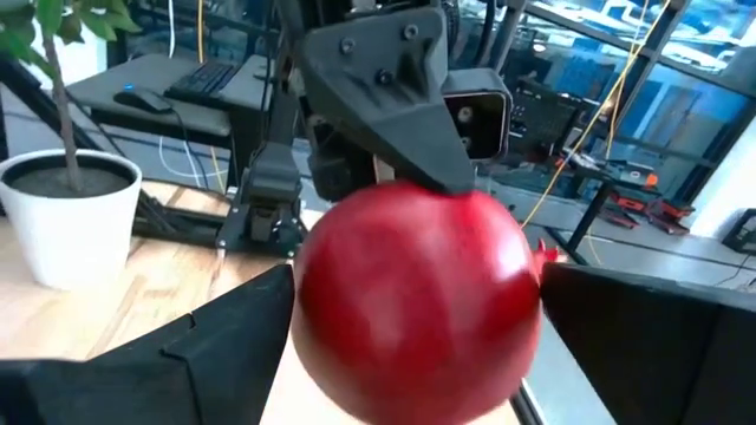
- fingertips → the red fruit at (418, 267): 0.9 centimetres
